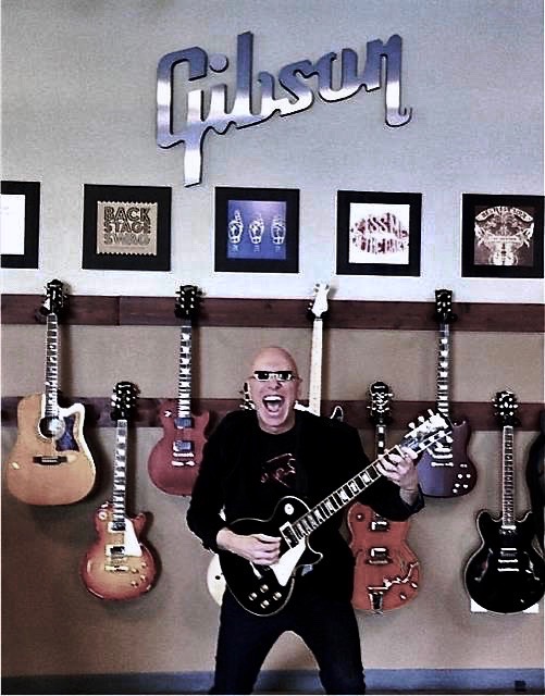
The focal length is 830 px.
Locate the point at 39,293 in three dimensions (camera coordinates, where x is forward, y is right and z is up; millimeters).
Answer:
(3230, -911, 215)

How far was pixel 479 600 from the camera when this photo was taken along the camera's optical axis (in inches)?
128

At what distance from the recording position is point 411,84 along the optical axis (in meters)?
3.33

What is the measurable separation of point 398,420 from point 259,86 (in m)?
1.44

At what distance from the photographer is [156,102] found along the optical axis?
326 centimetres

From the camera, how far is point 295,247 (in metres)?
3.30

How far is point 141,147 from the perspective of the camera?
3.27m

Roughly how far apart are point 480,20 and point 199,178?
4.30 ft

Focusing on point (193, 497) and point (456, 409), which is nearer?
point (193, 497)

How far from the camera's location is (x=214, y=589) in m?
3.16

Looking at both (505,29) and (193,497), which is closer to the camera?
(193,497)

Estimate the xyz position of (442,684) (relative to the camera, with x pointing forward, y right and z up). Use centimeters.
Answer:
(329, 68, -134)

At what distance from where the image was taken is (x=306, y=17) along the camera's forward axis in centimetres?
330

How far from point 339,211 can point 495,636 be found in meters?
1.82

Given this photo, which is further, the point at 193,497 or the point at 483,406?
the point at 483,406

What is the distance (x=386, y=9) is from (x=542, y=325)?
1424mm

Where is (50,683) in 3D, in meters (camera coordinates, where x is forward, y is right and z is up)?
(3.21, -0.86, -1.30)

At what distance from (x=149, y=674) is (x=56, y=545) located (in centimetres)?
63

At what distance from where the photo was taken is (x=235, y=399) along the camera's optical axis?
3271 millimetres

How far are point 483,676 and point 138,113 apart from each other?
104 inches

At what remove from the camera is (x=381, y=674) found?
3289mm
